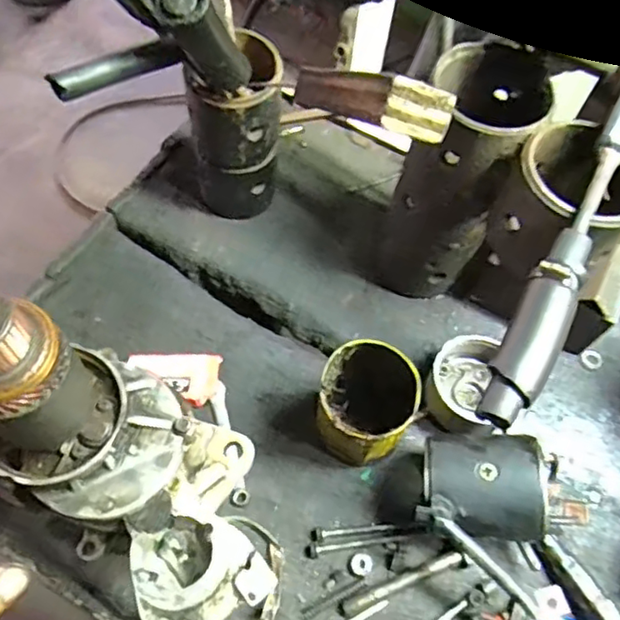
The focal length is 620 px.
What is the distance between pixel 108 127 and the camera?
63.02 inches

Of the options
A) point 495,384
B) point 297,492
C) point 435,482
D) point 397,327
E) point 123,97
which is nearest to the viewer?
point 495,384

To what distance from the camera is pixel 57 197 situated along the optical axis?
61.18 inches

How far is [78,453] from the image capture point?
338 mm

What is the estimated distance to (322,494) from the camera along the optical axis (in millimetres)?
533

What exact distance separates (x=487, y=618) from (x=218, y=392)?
0.28m

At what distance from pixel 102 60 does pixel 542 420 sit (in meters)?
0.45

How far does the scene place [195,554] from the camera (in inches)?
14.71

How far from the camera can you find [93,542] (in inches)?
15.33

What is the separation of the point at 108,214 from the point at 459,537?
436 millimetres

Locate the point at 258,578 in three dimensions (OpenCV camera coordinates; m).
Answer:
(-0.028, 0.144, 0.334)

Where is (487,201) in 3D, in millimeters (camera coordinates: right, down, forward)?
(134, -82, 467)

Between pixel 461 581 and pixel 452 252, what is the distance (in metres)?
0.27

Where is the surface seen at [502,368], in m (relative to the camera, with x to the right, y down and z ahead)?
(0.102, 0.031, 0.330)

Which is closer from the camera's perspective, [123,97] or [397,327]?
[397,327]

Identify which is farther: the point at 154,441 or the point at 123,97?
the point at 123,97

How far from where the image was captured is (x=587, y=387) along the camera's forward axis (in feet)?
1.87

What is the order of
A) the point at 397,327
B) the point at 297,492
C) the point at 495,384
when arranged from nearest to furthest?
the point at 495,384 < the point at 297,492 < the point at 397,327

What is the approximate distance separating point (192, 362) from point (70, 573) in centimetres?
19.7

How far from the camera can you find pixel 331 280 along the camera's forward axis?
24.10 inches

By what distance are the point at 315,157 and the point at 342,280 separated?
0.469ft

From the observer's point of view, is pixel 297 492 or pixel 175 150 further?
pixel 175 150

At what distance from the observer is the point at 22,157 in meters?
1.54
